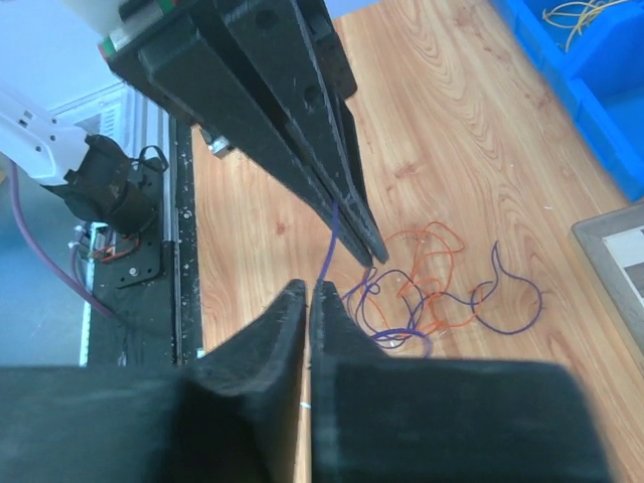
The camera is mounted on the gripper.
Q1. If you measured straight from the point at <569, 58> to the point at <538, 253> with a ruler, what would you get, in centimeters? Round it. Just the number.
A1. 21

Q2. Determine whether the point at <263, 345> is positioned farther from the camera than the point at <538, 253>. Answer yes or no.
A2. No

Q3. In three-dimensional space, how far apart are the point at <250, 89> and the point at <577, 272>, in centimeters? Round it. Just the number.
A3. 39

Q4. distance from the point at <193, 339> to the point at <263, 345>, in centimeters? Round it. Just the number.
A4. 46

Q5. Camera-to-point at <191, 94> range, in centimeters? Round it. Just the number.
A5. 14

Q6. I'd like the distance from the camera to the point at <250, 89>. Give it in centimeters. Round it. Just the number.
A6. 15

Q7. Find the distance between the point at <577, 272> and the camera. Give it in centimeters. Round it. Just the number.
A7. 42

Q8. How far does the point at <569, 58> lie from the point of view of this shot, in centimeters? Round it. Just the number.
A8. 44

